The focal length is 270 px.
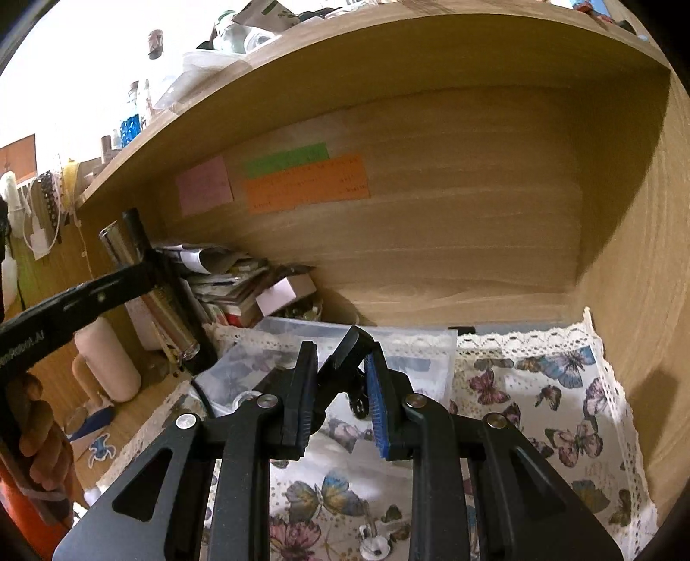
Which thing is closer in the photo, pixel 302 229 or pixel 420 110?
pixel 420 110

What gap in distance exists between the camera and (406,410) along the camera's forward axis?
74mm

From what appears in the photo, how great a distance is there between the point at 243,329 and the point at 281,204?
0.21 meters

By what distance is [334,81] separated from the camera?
0.591ft

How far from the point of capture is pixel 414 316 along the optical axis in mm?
416

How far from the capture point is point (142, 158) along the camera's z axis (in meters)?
0.21

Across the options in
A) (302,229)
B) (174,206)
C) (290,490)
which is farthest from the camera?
(174,206)

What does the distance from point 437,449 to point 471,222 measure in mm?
330

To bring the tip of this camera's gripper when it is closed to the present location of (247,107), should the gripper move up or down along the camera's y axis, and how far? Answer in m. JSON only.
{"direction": "up", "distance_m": 0.202}

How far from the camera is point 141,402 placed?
0.34m

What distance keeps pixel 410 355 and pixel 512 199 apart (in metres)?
0.25

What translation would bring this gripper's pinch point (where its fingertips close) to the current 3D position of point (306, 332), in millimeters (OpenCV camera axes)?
(-44, 24, 224)

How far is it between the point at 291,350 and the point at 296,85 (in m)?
0.34

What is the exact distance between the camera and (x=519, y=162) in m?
0.25

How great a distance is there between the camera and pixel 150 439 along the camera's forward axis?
9.94 inches

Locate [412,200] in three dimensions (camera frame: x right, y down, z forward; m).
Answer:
(0.099, -0.115, 0.335)

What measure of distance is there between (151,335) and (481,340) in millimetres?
576

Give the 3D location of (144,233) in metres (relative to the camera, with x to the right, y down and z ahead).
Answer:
(-0.293, -0.080, 0.318)

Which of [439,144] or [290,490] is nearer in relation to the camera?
[290,490]

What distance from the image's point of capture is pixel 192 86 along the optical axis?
5.05 inches

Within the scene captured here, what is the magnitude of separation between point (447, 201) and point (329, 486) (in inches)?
14.05

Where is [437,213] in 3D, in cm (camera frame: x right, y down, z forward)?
(13.1, -9.7, 33.1)

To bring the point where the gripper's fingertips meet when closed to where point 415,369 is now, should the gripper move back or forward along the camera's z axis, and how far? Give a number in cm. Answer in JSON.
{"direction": "forward", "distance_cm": 18.8}

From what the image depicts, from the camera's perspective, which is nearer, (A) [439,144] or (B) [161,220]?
(A) [439,144]

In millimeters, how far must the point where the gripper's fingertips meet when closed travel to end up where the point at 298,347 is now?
265

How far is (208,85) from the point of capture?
130 mm

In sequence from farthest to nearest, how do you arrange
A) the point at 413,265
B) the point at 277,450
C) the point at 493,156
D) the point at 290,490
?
the point at 413,265, the point at 493,156, the point at 290,490, the point at 277,450
